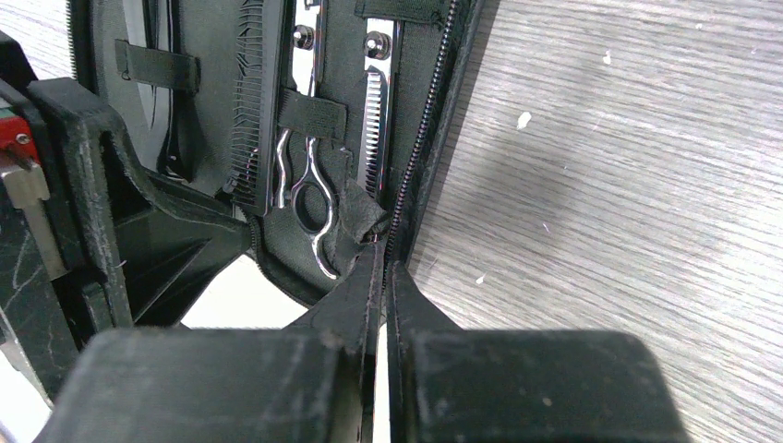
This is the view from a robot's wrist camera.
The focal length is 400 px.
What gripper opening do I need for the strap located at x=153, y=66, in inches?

Maybe 0.6 inches.

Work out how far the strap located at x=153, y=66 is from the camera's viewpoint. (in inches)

7.2 inches.

